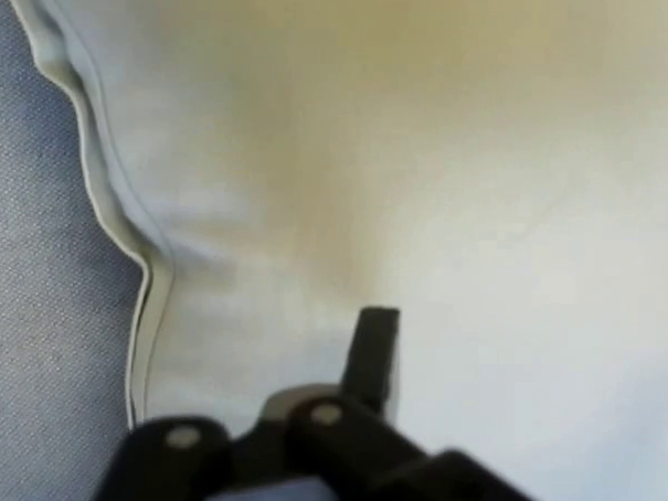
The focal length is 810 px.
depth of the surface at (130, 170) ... 213 millimetres
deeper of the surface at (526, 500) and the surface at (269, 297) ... The surface at (269, 297)
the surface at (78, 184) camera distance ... 288 millimetres
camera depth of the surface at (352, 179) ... 194 millimetres
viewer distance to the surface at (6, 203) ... 281 millimetres
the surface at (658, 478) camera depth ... 220 millimetres
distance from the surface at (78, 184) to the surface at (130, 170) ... 82 millimetres
